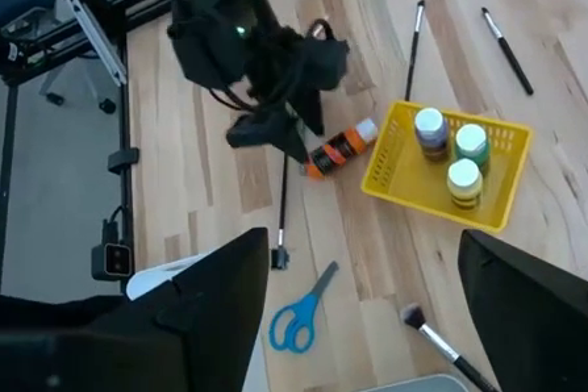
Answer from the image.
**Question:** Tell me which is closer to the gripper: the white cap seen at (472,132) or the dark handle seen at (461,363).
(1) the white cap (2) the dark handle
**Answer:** (1) the white cap

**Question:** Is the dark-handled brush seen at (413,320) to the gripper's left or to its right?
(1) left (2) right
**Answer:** (2) right

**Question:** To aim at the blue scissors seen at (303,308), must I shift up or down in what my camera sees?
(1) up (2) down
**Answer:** (2) down

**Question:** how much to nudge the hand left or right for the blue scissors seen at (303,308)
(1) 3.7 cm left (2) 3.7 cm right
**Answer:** (1) 3.7 cm left

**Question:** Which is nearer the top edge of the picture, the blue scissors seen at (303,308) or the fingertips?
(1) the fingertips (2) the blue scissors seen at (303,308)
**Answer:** (1) the fingertips

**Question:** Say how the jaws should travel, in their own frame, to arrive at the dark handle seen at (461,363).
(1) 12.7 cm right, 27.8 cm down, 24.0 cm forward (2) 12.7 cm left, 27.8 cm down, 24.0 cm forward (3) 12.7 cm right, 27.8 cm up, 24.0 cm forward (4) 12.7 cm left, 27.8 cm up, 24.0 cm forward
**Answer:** (1) 12.7 cm right, 27.8 cm down, 24.0 cm forward

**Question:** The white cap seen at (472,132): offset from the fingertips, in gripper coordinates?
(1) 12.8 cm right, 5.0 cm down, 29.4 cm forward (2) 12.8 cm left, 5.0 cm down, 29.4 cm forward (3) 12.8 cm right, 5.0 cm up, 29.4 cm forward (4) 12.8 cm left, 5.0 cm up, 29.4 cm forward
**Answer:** (1) 12.8 cm right, 5.0 cm down, 29.4 cm forward

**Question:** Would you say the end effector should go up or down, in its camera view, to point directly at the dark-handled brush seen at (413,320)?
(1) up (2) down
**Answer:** (2) down

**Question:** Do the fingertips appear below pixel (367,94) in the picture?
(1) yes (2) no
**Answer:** (1) yes

